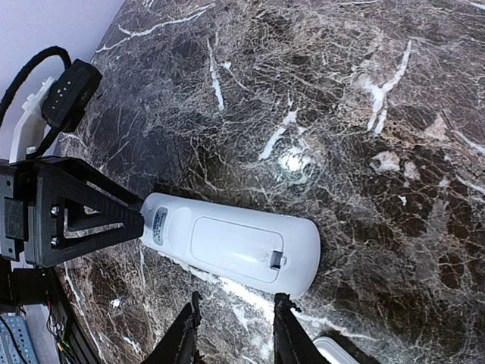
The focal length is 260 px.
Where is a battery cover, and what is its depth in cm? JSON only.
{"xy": [235, 246], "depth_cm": 14.2}
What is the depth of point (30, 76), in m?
0.355
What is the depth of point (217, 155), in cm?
18.8
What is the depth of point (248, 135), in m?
0.176
